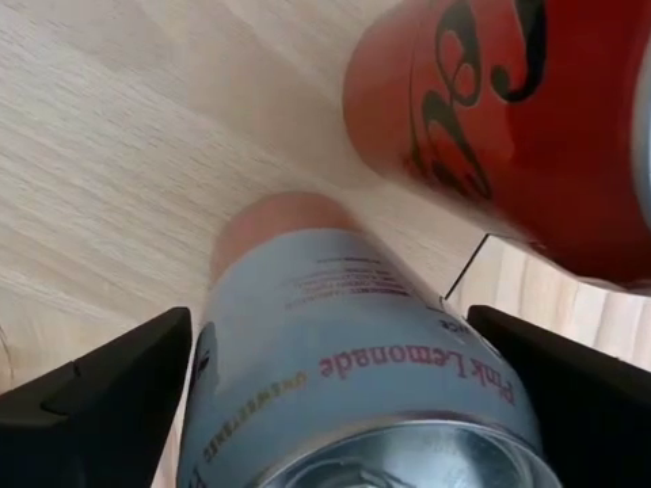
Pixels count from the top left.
Query: the depth at the pale pink-lemonade can at column 364, row 366 in mm?
Result: Approximately 69 mm
Query: From this vantage point, how far off is the cola can at column 513, row 122 in mm?
Result: Approximately 68 mm
Query: From where this photo was taken, how far away is the surface at column 587, row 340 in mm?
Result: Approximately 287 mm
